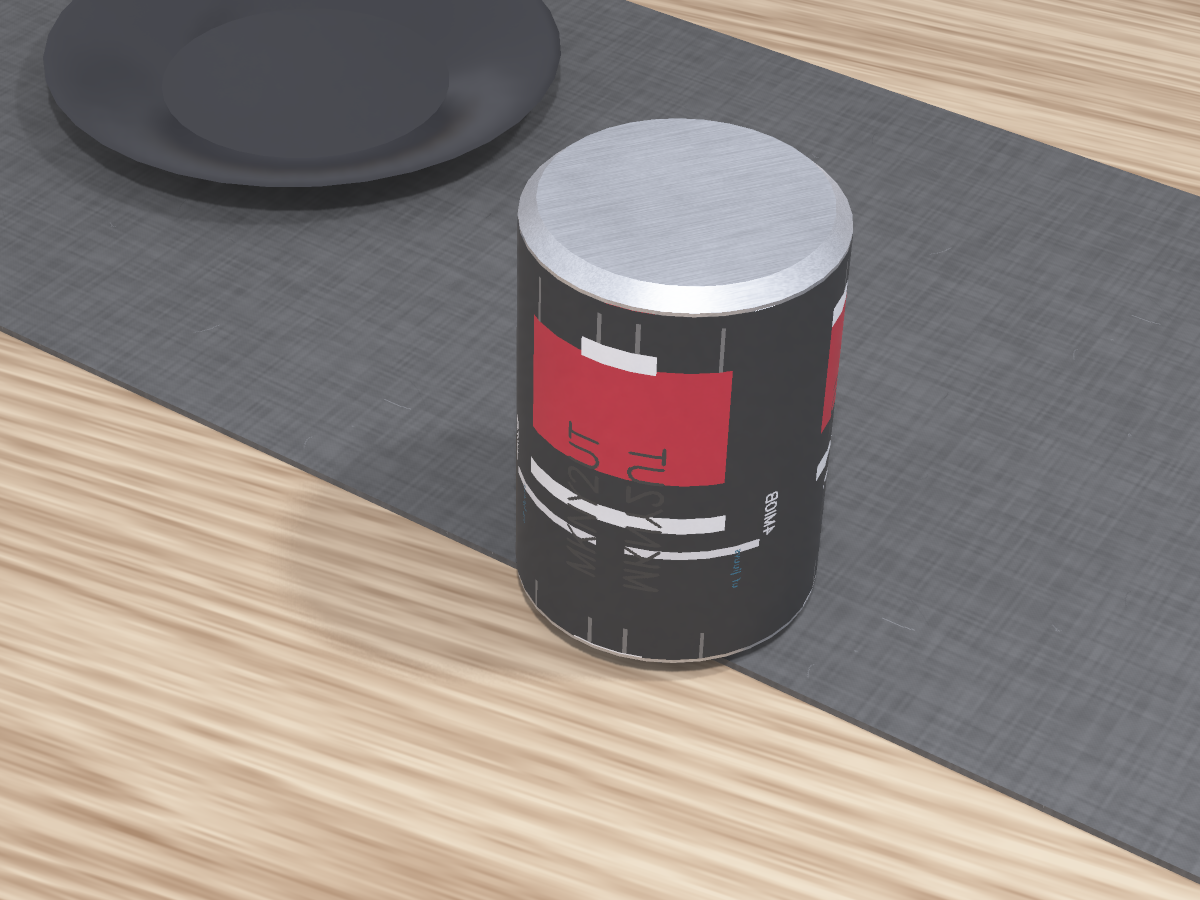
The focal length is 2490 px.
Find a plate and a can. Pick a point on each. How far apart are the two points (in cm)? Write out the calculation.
Plate: at (299, 82), depth ≈ 78.2 cm
Can: at (676, 385), depth ≈ 53.4 cm
Gap across the image ≈ 15.0 cm
Depth gap = 78.2 − 53.4 = 24.8 cm
Straight-line distance = √(gap across the image² + depth gap²) = √(15.0² + 24.8²) = 29.0 cm
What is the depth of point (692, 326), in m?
0.523
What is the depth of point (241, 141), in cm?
75.5
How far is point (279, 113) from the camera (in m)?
0.768
